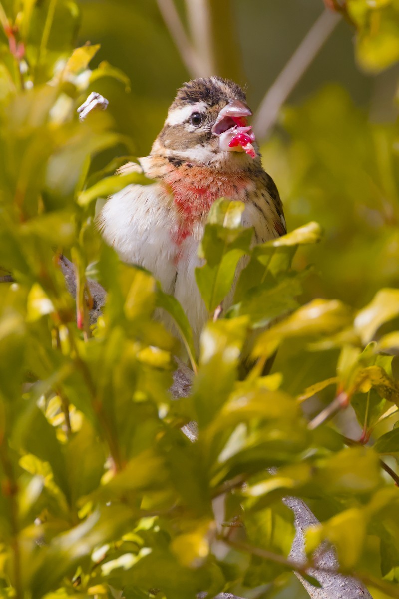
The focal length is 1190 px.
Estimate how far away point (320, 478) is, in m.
0.221
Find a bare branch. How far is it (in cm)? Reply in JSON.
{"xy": [293, 72], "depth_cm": 48.9}
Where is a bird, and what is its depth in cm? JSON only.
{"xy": [191, 189], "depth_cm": 37.3}
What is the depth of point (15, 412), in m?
0.224
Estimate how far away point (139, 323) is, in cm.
22.7
